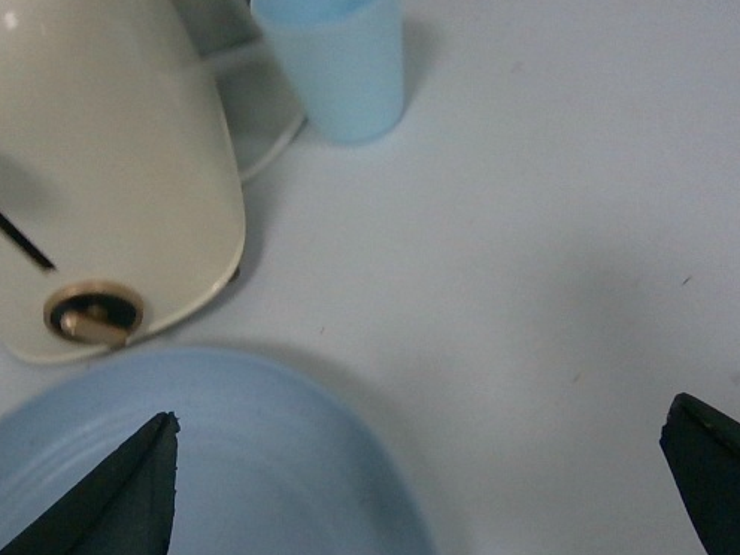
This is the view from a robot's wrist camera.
Which is nearest the camera out of pixel [223, 205] and the light blue plate at [273, 515]?
light blue plate at [273, 515]
Which is nearest the camera out of pixel [229, 469] and pixel [587, 220]?
pixel [229, 469]
Which is nearest the camera out of pixel [379, 545] and pixel [443, 424]?
pixel [379, 545]
Which is nearest the camera out of pixel [81, 458] and pixel [625, 63]?
pixel [81, 458]
Estimate the real-world distance between pixel [81, 458] and the light blue plate at [273, 515]. (in inches) Just the number.
3.5
